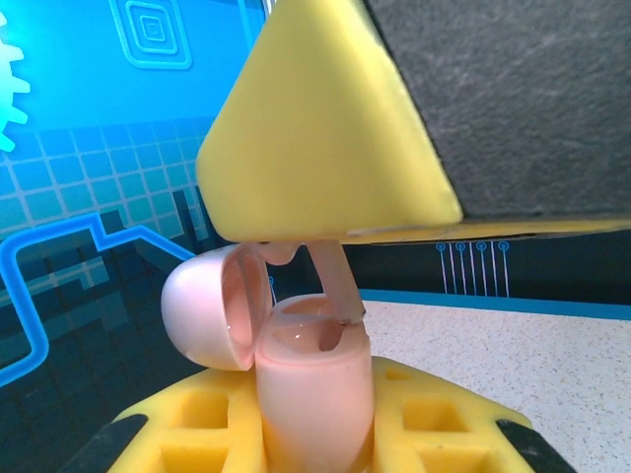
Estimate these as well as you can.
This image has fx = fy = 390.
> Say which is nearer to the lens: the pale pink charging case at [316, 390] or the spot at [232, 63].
The pale pink charging case at [316, 390].
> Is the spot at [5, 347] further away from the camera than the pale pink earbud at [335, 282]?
Yes.
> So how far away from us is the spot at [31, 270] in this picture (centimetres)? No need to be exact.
44 cm.
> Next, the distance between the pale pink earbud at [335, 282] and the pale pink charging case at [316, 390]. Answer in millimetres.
20 mm.
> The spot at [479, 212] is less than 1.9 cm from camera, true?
No.
